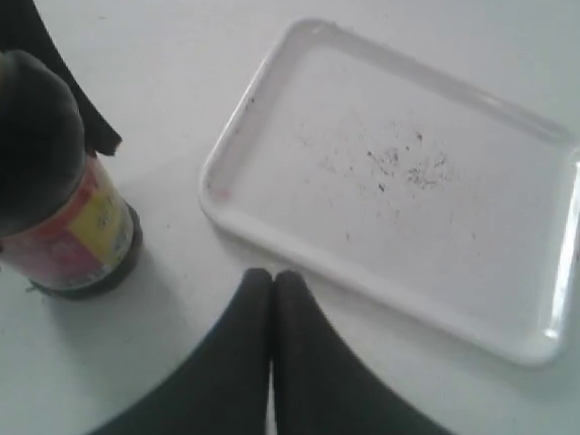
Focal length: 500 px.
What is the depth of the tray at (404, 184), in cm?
35.0
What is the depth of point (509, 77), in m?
0.42
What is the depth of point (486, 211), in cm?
36.4
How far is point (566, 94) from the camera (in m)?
0.42
